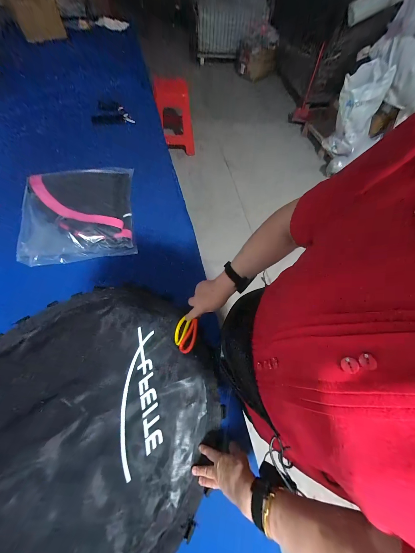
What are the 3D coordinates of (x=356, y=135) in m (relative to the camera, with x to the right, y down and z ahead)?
(1.208, -1.144, 1.718)

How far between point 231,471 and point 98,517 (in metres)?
0.36

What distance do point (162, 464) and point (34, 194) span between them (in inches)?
43.39

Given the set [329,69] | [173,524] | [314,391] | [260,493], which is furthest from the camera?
[329,69]

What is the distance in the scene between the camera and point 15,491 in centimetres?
51.3

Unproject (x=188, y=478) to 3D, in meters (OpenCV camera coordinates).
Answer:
(-0.048, 0.517, 0.542)

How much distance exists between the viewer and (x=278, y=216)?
17.36 inches

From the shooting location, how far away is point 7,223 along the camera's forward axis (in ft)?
3.02

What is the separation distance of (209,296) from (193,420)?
357 mm

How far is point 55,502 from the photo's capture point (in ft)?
1.67

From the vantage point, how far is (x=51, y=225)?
2.897 ft

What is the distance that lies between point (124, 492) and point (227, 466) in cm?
28.6

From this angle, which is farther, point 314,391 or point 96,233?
point 96,233

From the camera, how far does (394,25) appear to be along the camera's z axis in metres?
0.96

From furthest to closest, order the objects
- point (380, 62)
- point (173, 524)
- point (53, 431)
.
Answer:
1. point (380, 62)
2. point (53, 431)
3. point (173, 524)

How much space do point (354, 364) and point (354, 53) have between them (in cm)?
216.2

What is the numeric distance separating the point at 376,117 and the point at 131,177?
1.78 m

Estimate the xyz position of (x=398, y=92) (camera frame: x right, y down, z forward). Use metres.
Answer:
(1.192, -1.147, 1.318)

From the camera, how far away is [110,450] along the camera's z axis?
0.56 m

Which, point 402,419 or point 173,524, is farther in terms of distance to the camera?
point 173,524

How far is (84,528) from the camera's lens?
19.46 inches

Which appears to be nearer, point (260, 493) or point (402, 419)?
point (402, 419)

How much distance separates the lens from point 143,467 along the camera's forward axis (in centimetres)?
54.5
